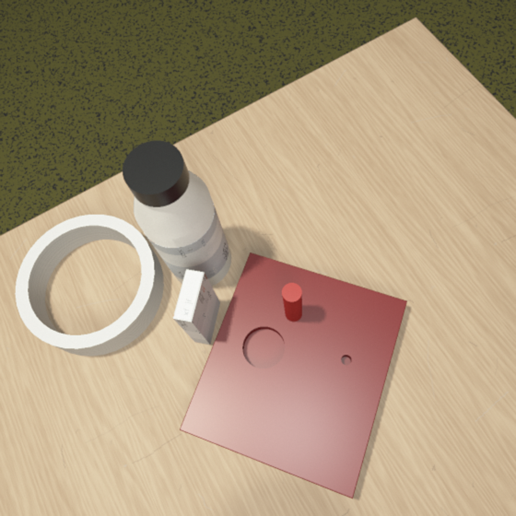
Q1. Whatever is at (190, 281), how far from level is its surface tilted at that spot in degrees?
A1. 0

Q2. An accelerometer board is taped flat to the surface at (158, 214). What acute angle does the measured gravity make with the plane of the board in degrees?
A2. 19

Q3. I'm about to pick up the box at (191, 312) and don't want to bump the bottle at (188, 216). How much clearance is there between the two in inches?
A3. 0.3

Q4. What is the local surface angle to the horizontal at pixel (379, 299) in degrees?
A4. 0

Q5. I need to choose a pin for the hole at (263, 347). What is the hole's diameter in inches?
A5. 1.0

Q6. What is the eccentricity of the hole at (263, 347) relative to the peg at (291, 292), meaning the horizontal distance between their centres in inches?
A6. 1.1

